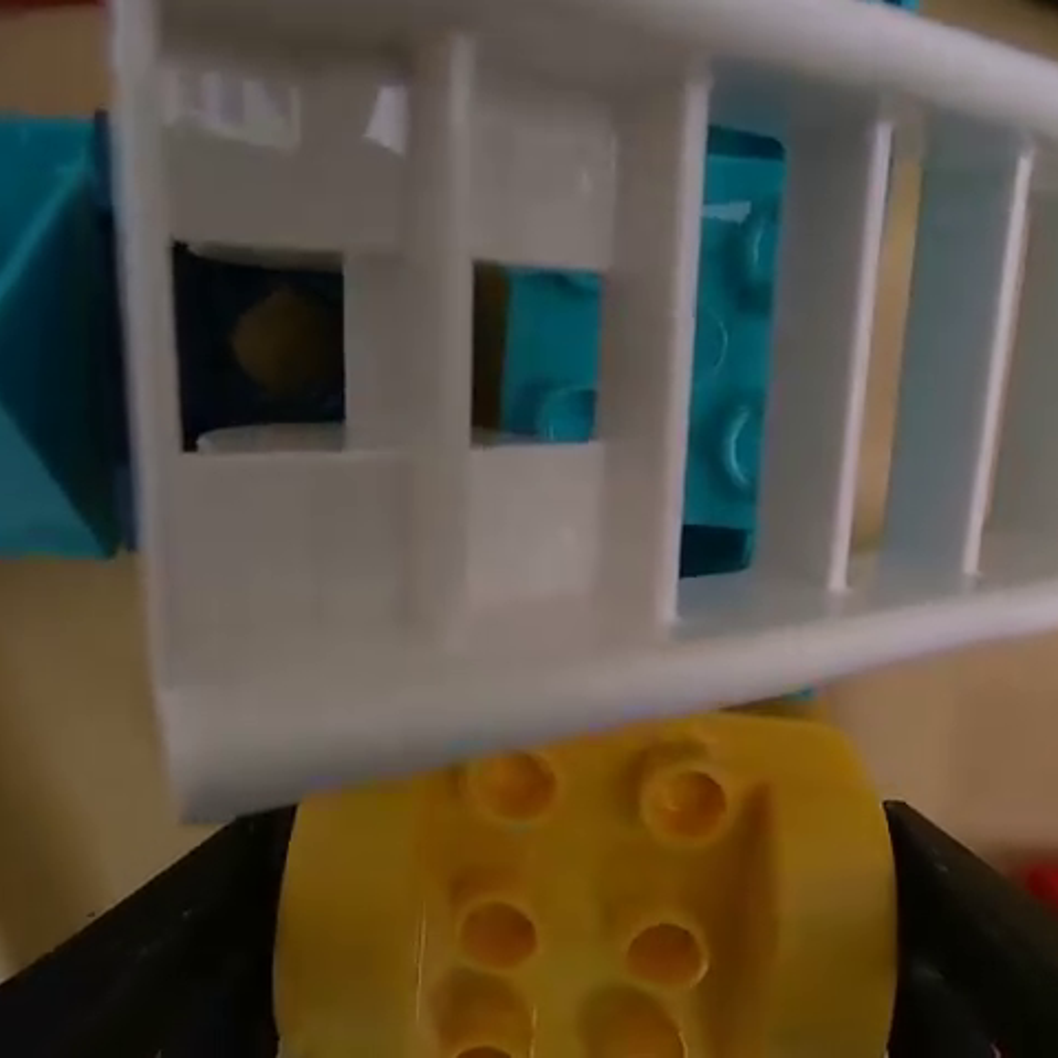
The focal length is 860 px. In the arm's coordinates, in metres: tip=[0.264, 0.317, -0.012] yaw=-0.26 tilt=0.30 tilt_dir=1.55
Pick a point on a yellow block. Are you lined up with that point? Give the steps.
Yellow block: pixel (589, 851)
Spot straight below the gripper: (576, 849)
Offset right in the image ≈ 0.003 m
Offset up in the image ≈ 0.010 m
Image right, in the arm's axes = (cos(yaw), sin(yaw)) = (cos(-0.26), sin(-0.26)) = (0.966, -0.257)
Image up, in the arm's axes = (-sin(yaw), cos(yaw)) = (0.257, 0.966)
Move = offset right · image right + offset up · image up = 0.003 · (0.966, -0.257) + 0.010 · (0.257, 0.966) = (0.005, 0.009) m
New position = tip + move = (0.264, 0.317) + (0.005, 0.009) = (0.269, 0.326) m
Distance to move = √(0.005² + 0.009²) = 0.010 m
Lined up (within 0.02 m)? 0.010 < 0.02, so yes
